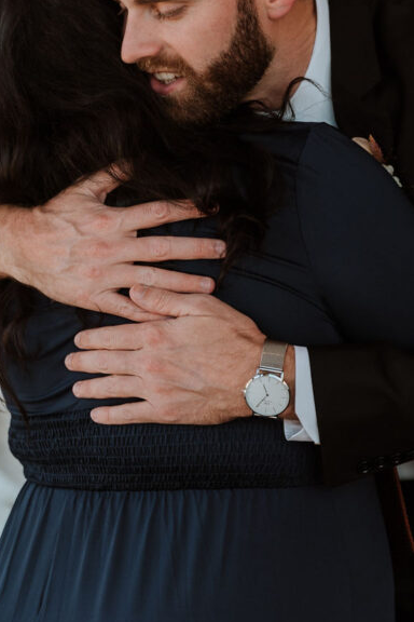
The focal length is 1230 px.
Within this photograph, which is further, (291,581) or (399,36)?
(399,36)

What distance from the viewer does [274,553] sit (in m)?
1.32

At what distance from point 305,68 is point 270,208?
477mm

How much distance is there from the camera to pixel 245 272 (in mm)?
1349

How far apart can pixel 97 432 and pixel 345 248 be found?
337 millimetres

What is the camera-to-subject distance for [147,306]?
4.52 ft

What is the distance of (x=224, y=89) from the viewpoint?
152 cm

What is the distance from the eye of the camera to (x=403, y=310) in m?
1.39

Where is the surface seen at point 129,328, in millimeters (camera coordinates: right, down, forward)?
(-86, 20, 1384)

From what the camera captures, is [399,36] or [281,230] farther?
[399,36]

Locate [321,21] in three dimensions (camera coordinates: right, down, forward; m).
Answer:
(0.16, -0.41, 1.73)

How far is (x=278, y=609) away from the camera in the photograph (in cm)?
132

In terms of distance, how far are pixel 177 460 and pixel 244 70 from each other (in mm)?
529

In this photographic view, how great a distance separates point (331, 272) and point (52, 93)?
376mm

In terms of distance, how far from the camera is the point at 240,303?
1.38 meters

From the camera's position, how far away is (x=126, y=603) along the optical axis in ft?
4.28

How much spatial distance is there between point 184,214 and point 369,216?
20cm

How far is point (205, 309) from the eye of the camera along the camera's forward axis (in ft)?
4.47

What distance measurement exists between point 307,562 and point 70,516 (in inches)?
10.4

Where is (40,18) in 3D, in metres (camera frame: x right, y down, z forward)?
(-0.19, -0.34, 1.41)

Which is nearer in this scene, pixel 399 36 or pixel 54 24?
pixel 54 24
